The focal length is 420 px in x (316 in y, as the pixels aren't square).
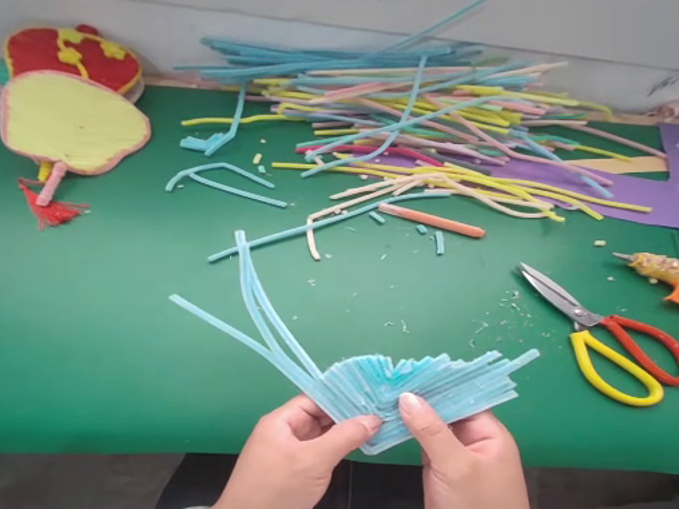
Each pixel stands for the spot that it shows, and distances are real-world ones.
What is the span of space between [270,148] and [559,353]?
17.37 inches

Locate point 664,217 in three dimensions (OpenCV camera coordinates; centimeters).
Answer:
(38.6, -5.1, 52.0)

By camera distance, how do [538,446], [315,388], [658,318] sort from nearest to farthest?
[315,388] < [538,446] < [658,318]

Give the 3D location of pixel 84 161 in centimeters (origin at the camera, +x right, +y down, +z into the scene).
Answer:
(-28.0, -12.7, 49.9)

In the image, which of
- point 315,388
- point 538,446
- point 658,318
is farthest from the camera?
point 658,318

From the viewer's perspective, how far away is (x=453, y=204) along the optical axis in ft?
1.656

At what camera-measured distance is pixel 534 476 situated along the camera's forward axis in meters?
0.912

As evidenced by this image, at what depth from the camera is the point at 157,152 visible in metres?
0.532

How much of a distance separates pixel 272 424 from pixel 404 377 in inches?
3.49

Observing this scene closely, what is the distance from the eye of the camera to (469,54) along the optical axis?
1.972 feet

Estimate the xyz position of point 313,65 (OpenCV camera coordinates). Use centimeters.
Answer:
(-3.1, -28.4, 56.8)

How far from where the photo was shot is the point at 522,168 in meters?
0.546

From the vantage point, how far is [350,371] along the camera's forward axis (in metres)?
0.246

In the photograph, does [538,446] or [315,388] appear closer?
[315,388]

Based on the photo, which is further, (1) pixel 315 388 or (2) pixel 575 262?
(2) pixel 575 262

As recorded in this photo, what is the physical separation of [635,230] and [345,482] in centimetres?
50.7

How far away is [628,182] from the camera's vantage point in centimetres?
55.6

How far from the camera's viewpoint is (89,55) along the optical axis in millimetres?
556

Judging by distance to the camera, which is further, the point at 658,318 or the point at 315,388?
the point at 658,318

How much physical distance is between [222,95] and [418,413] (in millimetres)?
594

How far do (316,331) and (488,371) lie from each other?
7.07 inches

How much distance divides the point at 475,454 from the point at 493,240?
32.9 centimetres

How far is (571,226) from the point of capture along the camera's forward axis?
0.499 metres
